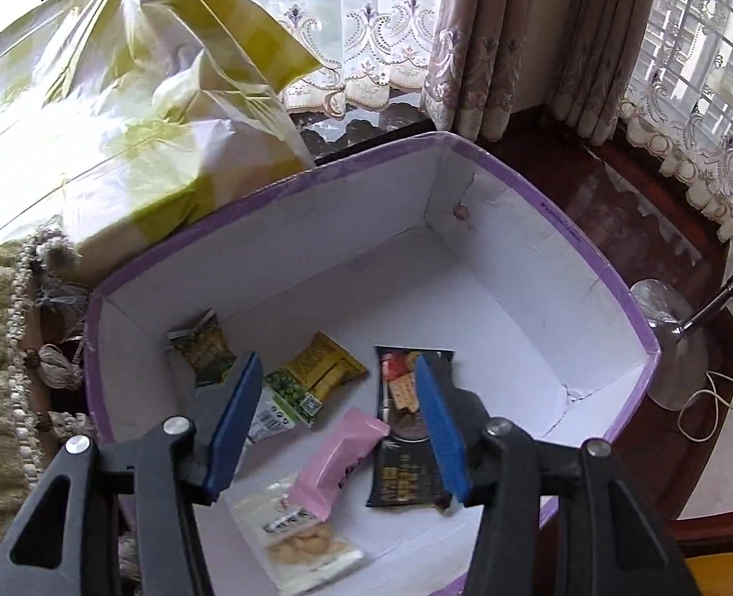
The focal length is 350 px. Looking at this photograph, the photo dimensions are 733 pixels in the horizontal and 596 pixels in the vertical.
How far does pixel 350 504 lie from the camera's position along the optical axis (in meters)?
0.225

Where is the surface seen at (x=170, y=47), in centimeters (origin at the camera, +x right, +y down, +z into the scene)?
(-16.2, -20.8, 20.8)

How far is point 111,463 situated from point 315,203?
0.223 metres

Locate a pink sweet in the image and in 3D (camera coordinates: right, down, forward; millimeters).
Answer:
(340, 457), at (-16, 113, 232)

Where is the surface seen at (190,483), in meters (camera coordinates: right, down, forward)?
(-0.037, 0.041, 0.062)

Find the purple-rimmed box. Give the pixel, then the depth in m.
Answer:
(553, 210), 0.226 m

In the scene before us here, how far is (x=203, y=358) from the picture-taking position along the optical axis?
0.261 metres

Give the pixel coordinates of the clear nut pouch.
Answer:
(303, 537)

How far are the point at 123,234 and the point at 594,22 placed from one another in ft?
4.774

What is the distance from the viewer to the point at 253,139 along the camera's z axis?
223 mm

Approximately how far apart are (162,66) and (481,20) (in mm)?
839

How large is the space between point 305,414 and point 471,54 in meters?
0.969

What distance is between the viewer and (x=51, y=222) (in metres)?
0.174

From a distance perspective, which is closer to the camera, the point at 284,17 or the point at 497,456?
the point at 497,456

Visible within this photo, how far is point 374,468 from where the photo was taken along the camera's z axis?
235 millimetres

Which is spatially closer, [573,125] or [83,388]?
[83,388]

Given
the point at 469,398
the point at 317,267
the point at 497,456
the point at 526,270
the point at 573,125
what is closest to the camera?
the point at 497,456

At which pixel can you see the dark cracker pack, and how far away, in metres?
(406, 451), 0.238 metres

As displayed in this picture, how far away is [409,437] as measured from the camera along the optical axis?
24.3 centimetres

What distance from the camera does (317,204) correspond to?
25.5 cm

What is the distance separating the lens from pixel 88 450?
0.059m
